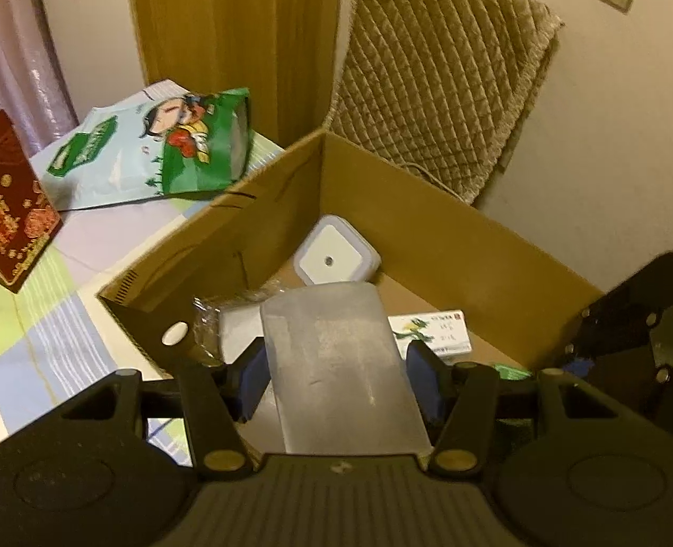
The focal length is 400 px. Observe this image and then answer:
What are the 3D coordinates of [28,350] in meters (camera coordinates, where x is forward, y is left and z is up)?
(0.298, 0.302, -0.081)

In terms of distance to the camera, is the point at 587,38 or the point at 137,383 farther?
the point at 587,38

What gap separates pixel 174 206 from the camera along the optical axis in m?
0.411

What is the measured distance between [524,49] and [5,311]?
2.668 feet

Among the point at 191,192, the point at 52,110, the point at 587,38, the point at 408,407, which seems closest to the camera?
the point at 408,407

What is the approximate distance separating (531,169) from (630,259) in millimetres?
309

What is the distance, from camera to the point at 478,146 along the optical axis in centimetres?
69.8

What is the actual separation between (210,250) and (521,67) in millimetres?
588

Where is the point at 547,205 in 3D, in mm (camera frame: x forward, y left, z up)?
(783, -468, 146)

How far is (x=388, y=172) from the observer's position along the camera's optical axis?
0.936 feet

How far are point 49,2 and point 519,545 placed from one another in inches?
53.65

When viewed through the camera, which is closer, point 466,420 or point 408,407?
point 466,420

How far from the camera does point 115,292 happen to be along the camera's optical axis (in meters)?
0.211

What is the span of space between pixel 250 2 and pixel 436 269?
0.626 metres

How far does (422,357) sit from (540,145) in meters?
0.754

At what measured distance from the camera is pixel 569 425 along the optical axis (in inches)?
2.58

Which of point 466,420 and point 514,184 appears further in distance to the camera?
point 514,184

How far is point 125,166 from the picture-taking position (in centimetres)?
38.9

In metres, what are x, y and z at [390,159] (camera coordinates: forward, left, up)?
(0.886, -0.125, 0.263)

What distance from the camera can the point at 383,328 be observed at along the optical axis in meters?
0.143

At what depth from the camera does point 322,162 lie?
32.6 centimetres

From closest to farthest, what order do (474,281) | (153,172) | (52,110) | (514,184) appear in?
(474,281) < (153,172) < (514,184) < (52,110)

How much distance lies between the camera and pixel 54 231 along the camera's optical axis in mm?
370
